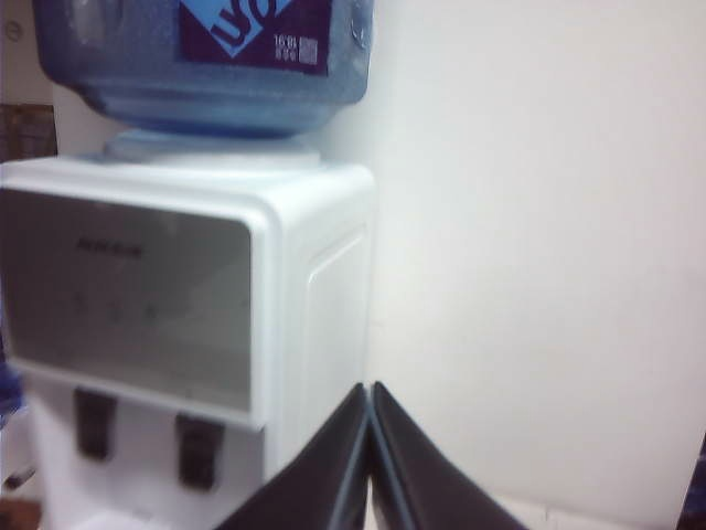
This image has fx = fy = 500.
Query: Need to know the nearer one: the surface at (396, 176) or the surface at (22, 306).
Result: The surface at (22, 306) is closer.
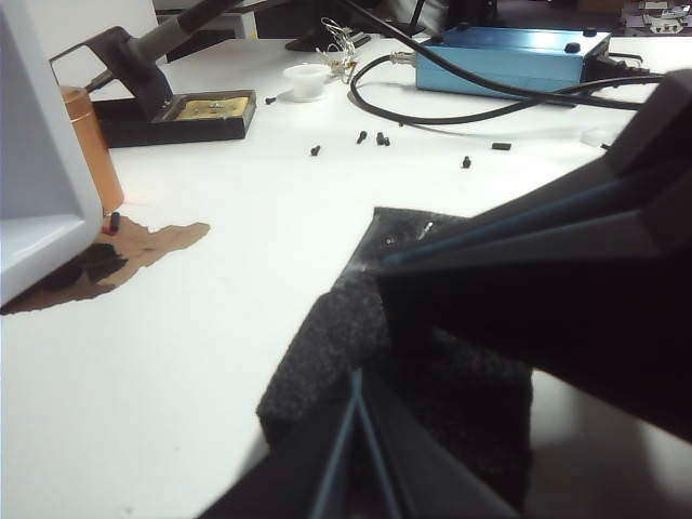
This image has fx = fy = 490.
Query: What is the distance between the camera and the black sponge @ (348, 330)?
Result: Around 127 millimeters.
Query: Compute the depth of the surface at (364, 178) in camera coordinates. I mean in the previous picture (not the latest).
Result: Close to 511 millimeters.
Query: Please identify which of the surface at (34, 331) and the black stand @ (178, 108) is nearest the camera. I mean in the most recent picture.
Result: That would be the surface at (34, 331).
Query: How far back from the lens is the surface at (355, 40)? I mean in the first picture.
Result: The camera is 399 millimeters from the surface at (355, 40).
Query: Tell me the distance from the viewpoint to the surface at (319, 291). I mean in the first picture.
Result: About 414 millimeters from the camera.
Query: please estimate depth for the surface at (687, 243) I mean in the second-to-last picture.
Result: 488 millimeters or so.
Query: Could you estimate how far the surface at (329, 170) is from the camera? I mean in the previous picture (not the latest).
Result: Roughly 451 millimeters.
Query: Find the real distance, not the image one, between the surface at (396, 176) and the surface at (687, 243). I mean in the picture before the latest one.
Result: Around 292 millimeters, point to point.
